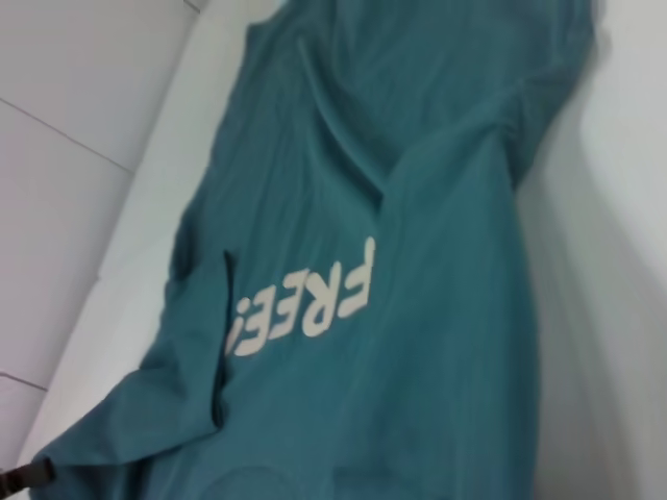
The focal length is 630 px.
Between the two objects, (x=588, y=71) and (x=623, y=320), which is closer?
(x=623, y=320)

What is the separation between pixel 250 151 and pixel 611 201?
444 millimetres

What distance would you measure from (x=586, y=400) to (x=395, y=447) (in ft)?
0.28

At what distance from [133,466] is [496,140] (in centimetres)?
37.0

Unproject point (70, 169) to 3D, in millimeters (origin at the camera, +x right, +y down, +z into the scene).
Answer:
(-436, -136, 1032)

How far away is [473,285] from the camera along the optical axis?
0.924 ft

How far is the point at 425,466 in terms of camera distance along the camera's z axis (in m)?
0.27

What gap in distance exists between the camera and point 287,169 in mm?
556

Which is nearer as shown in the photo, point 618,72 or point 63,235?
point 618,72

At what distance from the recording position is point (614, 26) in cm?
31.2

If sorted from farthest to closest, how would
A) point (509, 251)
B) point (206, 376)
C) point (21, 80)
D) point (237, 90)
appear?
point (21, 80)
point (237, 90)
point (206, 376)
point (509, 251)

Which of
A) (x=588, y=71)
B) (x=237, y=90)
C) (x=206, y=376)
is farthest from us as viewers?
(x=237, y=90)

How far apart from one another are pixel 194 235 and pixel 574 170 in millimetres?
454

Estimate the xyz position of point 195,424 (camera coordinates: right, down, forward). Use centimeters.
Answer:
(-10.3, 12.2, 45.3)

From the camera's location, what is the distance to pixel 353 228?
1.354 feet

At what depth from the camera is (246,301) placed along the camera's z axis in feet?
1.64

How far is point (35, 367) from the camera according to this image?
937mm

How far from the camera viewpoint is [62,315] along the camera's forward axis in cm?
97.8

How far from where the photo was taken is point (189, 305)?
0.56m

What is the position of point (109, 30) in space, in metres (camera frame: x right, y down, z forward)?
(-0.404, -0.392, 1.123)

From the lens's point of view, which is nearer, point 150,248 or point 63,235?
point 150,248

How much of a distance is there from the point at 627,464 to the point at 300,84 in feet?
1.60

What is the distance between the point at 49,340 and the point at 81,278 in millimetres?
108
